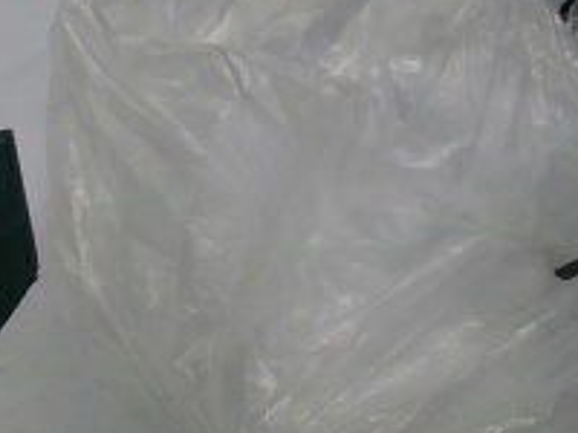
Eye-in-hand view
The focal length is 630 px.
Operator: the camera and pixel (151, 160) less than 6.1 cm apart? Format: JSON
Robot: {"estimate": false}
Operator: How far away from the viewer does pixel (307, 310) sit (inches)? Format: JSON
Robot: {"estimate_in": 6.8}
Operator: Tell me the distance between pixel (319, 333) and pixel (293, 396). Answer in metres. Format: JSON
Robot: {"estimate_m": 0.020}
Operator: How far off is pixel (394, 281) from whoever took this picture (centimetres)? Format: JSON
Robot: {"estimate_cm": 18.3}
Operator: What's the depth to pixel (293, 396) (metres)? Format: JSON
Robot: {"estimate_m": 0.155}
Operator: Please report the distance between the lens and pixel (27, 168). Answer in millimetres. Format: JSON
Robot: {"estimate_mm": 198}
